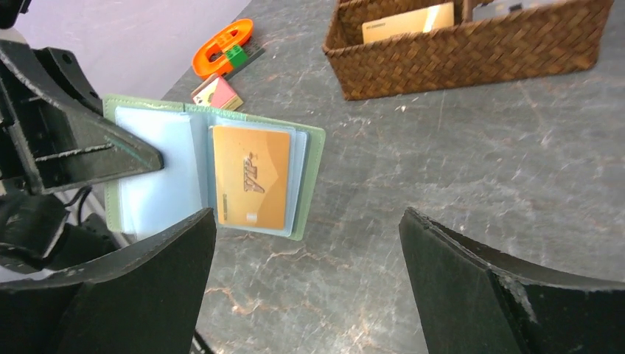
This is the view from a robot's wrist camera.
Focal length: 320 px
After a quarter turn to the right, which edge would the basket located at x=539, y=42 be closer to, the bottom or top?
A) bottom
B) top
A
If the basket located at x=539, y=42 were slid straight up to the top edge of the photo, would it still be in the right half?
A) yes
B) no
A
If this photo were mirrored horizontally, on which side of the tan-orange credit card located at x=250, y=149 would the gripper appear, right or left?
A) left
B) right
A
